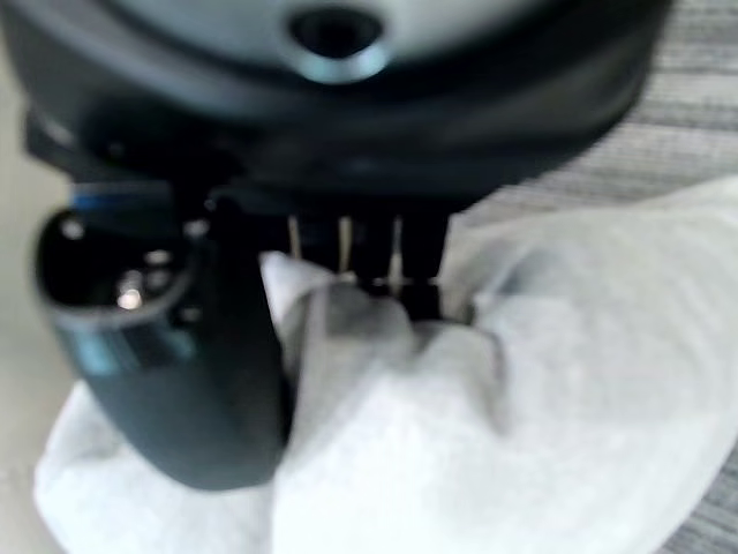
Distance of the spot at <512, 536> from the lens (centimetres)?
Approx. 8.9 centimeters.
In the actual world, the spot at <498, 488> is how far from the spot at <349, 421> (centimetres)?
Approx. 4.0 centimeters.
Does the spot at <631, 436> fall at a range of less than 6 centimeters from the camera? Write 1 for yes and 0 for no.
0
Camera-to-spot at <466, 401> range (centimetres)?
Approx. 8.2 centimeters.
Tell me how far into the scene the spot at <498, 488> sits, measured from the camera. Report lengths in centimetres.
Approx. 8.5 centimeters.
